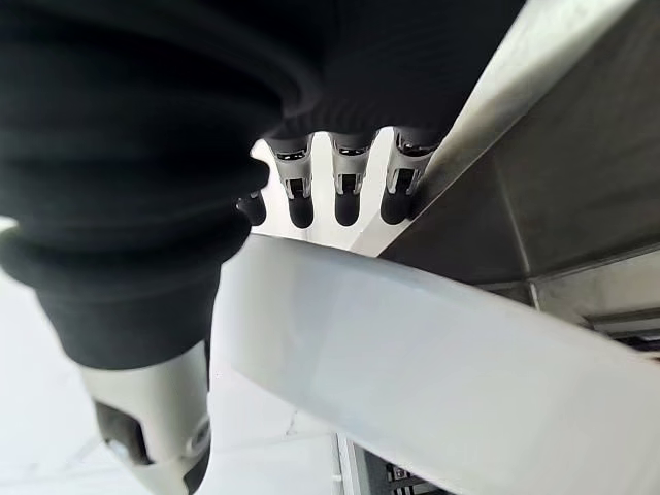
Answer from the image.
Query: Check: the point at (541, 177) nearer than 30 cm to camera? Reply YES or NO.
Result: YES
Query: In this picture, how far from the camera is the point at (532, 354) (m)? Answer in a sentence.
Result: The point at (532, 354) lies at roughly 0.074 m from the camera.
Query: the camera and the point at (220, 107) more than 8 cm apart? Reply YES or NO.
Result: NO
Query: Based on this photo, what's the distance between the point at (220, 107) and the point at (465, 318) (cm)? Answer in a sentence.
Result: distance from the point at (220, 107) to the point at (465, 318) is roughly 6.8 cm
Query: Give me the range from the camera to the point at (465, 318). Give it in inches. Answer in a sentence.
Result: The camera sees the point at (465, 318) at a depth of 3.1 in.
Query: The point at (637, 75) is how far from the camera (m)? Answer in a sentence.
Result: The depth of the point at (637, 75) is 0.081 m.
